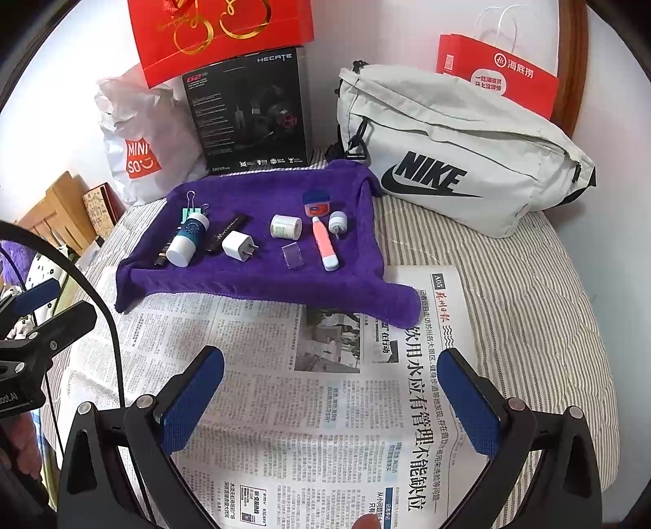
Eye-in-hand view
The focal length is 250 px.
Determine the distance from point (295,202) to point (342,306).
[A] 754 millimeters
[B] 381 millimeters
[C] 193 millimeters
=> C
Depth reading at point (295,202)?
[A] 217 millimeters
[B] 363 millimeters
[C] 608 millimeters
[D] 129 millimeters
=> B
For this image, determine the depth of point (342,306).
[A] 250 millimeters
[B] 1017 millimeters
[C] 504 millimeters
=> A
What's the z-distance of point (334,78) from the camera?
[A] 368 millimeters
[B] 213 millimeters
=> A
I'd like to know which is nearer the camera: point (164,221) or point (337,331).
[A] point (164,221)
[B] point (337,331)
=> B
Which is closer to where the photo was taken from, point (431,232) or point (491,396)?
[A] point (491,396)
[B] point (431,232)
=> A
